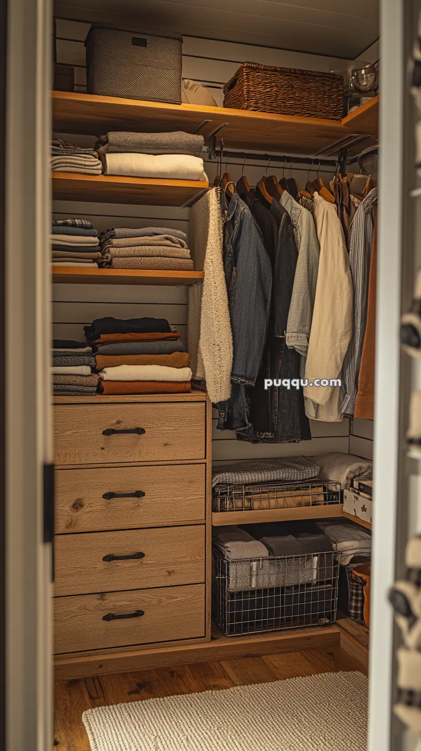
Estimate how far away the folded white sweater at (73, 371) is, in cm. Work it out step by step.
Opposite edges: (51, 371), (91, 371)
Real size ≈ 15.5 cm
Apparent size = 91 − 51 = 40 px
Focal length ≈ 680 px
Distance = focal length × real size ÷ apparent size = 680 × 15.5 ÷ 40 = 263.5 cm
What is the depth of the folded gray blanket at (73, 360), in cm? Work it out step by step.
Opposite edges: (52, 359), (95, 361)
Real size ≈ 16.9 cm
Apparent size = √((95 − 52)² + (361 − 359)²) = 43 px
Distance = focal length × real size ÷ apparent size = 680 × 16.9 ÷ 43 = 267.3 cm
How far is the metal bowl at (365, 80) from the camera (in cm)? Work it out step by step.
Opposite edges: (367, 65), (367, 93)
Real size ≈ 11.5 cm
Apparent size = 93 − 65 = 28 px
Distance = focal length × real size ÷ apparent size = 680 × 11.5 ÷ 28 = 279.3 cm
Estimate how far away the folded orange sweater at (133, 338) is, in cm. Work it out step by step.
Opposite edges: (88, 341), (180, 335)
Real size ≈ 37.6 cm
Apparent size = √((180 − 88)² + (341 − 335)²) = 92 px
Distance = focal length × real size ÷ apparent size = 680 × 37.6 ÷ 92 = 277.9 cm
